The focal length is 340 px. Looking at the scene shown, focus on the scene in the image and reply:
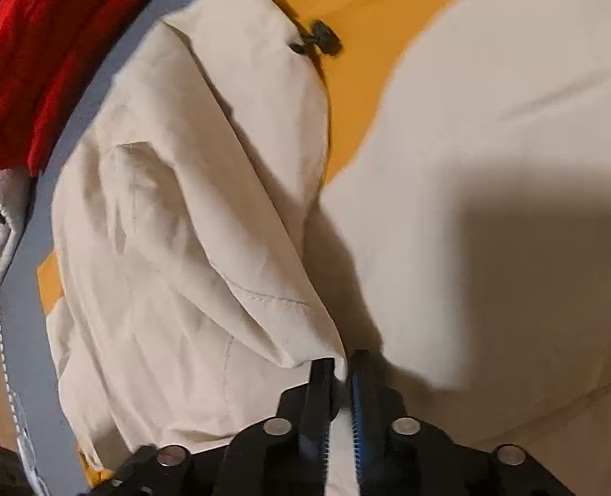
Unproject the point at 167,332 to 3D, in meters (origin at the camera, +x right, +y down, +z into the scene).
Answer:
(-0.074, 0.044, 0.171)

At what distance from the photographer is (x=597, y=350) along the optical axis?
8.0 cm

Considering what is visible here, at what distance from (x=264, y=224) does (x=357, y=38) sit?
3.84 inches

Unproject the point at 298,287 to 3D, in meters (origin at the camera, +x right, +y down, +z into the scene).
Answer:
(-0.002, 0.014, 0.123)

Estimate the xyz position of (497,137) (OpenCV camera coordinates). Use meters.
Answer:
(0.063, -0.038, 0.098)

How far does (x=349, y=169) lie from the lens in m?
0.135

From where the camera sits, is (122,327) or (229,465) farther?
(122,327)

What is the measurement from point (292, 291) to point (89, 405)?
25.3cm

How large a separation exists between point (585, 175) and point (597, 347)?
0.057 meters

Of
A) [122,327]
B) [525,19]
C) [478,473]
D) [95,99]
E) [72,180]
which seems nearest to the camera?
[478,473]

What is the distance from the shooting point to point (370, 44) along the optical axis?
0.440 feet

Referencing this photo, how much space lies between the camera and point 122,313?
0.642 feet

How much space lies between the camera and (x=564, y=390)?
8.5 cm

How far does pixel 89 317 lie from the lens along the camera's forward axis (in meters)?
0.218

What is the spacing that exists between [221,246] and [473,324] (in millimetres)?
95

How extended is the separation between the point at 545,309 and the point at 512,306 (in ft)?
0.039

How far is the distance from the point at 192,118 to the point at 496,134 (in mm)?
135

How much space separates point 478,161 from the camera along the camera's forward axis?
101 millimetres

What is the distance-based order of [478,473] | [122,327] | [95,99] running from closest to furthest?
1. [478,473]
2. [122,327]
3. [95,99]

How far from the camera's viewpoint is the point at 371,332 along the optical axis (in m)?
0.121

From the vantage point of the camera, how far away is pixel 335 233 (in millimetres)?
134

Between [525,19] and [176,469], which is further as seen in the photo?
[525,19]
